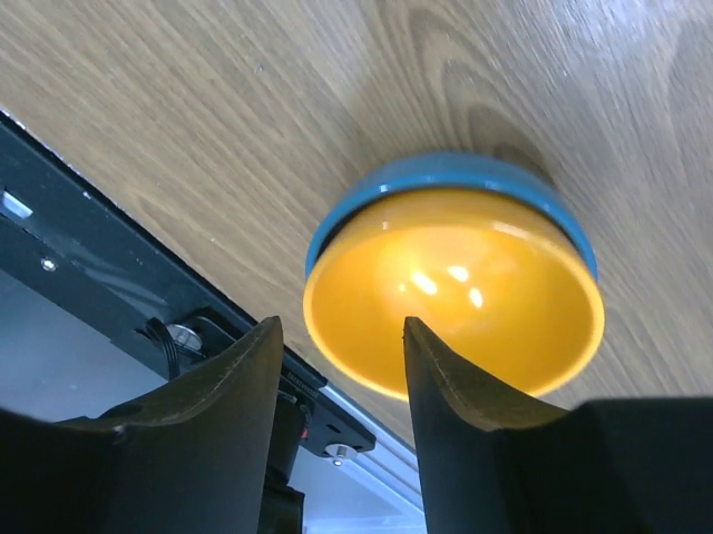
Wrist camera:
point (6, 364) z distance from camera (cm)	41.6
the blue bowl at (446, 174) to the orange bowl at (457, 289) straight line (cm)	8.2
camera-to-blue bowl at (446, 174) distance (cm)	14.8
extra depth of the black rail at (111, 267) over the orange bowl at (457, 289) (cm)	6.5
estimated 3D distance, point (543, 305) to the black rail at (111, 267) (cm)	25.7
